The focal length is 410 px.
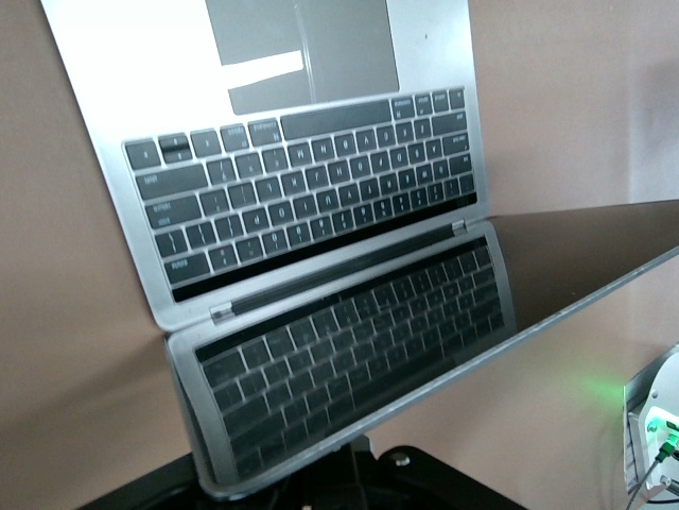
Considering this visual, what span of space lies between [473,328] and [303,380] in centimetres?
8.3

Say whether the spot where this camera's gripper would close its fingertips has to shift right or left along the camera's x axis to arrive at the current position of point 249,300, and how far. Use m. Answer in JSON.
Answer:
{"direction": "left", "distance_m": 0.056}

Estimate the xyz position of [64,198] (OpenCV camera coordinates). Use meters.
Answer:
(-0.160, -0.035, 0.234)

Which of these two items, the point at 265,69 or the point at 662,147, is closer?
the point at 265,69

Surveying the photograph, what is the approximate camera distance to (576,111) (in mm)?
441

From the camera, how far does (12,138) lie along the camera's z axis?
219 millimetres

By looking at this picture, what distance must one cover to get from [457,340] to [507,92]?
299 mm

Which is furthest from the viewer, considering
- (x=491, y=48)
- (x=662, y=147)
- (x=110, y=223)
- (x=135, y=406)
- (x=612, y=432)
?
(x=612, y=432)

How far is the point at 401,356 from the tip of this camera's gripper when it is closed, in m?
0.048

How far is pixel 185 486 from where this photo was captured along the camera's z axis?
10.0 centimetres

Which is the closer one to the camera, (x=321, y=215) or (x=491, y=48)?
(x=321, y=215)

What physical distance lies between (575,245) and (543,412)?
335mm

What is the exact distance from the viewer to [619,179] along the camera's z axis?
50.3 centimetres

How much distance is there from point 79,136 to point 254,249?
12.2cm

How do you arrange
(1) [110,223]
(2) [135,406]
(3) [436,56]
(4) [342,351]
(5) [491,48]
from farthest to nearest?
(5) [491,48], (3) [436,56], (2) [135,406], (1) [110,223], (4) [342,351]

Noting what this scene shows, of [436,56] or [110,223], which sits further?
[436,56]

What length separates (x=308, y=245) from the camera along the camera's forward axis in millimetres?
308

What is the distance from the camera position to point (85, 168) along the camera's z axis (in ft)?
0.777

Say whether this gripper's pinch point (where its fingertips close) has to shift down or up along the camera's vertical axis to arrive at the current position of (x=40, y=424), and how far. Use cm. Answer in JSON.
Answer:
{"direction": "down", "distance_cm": 3.7}

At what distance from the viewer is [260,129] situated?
27.7 centimetres

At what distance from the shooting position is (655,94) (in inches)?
20.07

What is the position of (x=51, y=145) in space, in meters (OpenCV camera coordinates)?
(-0.163, -0.064, 0.227)

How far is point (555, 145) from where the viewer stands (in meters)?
0.433

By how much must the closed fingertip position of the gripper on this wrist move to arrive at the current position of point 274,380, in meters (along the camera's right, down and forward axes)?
(-0.023, -0.004, 0.034)

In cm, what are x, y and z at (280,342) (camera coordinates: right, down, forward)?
(-3.7, 4.9, 24.3)

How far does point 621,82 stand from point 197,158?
19.12 inches

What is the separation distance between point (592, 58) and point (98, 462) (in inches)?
22.85
